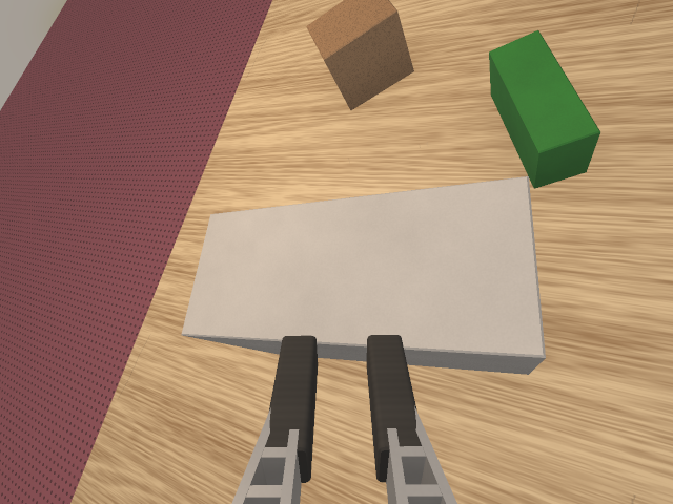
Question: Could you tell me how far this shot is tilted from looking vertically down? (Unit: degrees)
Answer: 32

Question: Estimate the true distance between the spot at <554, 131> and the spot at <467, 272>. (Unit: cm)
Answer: 12.4

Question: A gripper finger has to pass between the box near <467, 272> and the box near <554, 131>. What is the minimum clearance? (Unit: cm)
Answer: 4.9

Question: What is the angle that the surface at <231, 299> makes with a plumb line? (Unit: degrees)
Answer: 90

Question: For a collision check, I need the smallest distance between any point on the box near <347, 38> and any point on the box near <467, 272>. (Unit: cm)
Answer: 14.9

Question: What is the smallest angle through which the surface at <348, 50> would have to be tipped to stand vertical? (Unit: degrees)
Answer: 1

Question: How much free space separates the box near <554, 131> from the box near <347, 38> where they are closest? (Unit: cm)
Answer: 7.4

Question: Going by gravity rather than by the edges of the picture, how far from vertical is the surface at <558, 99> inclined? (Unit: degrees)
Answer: 90

